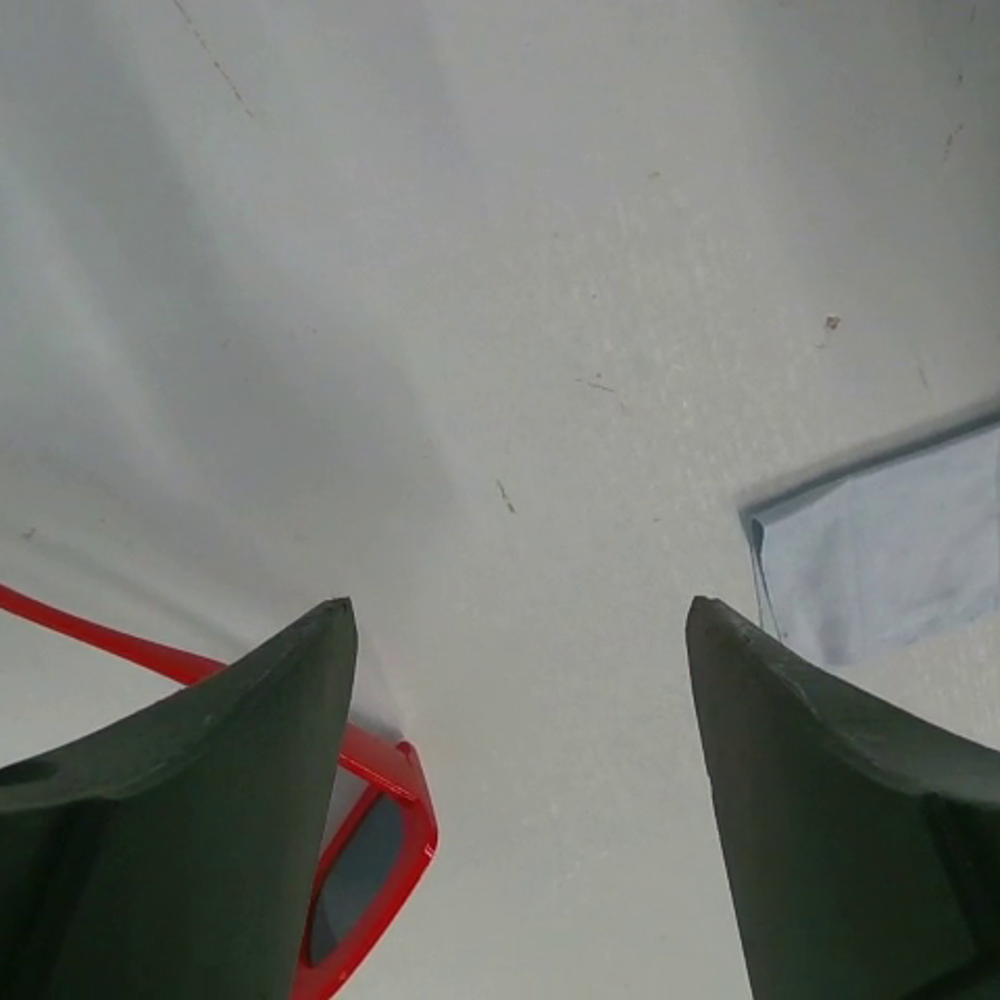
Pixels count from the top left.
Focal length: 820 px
<question>How far are the fingers' ends from the cloth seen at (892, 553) in cm? A rough figure will do.</question>
<answer>16 cm</answer>
